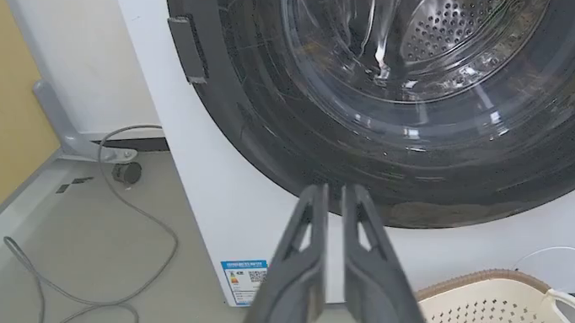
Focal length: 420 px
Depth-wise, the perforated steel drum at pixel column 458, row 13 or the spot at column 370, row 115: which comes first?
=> The perforated steel drum at pixel column 458, row 13 is closest.
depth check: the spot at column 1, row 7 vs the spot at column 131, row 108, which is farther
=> It would be the spot at column 131, row 108.
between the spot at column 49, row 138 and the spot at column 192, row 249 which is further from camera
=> That would be the spot at column 49, row 138.
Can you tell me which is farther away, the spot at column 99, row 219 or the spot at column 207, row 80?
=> The spot at column 99, row 219.
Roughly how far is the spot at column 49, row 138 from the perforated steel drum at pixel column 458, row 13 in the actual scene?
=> 1.020 metres or so.
